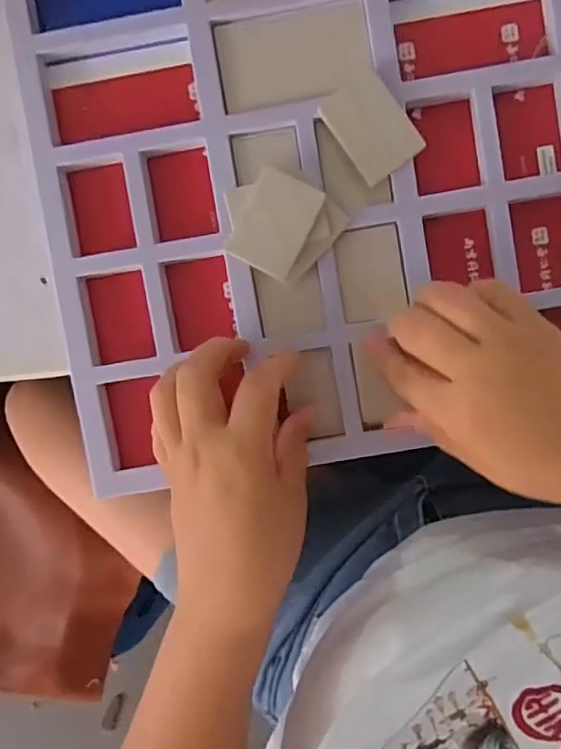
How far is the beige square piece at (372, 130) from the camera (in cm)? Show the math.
Endpoints: (342, 86), (400, 168)
Physical size ≈ 5.7 cm
Size in pixels = √((400 − 342)² + (168 − 86)²) = 100 px
Focal length ≈ 580 px
Depth = focal length × physical size ÷ size in pixels = 580 × 5.7 ÷ 100 = 33.1 cm
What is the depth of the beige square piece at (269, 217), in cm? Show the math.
Endpoints: (289, 174), (245, 263)
Physical size ≈ 5.5 cm
Size in pixels = √((289 − 245)² + (263 − 174)²) = 99 px
Depth = focal length × physical size ÷ size in pixels = 580 × 5.5 ÷ 99 = 32.2 cm
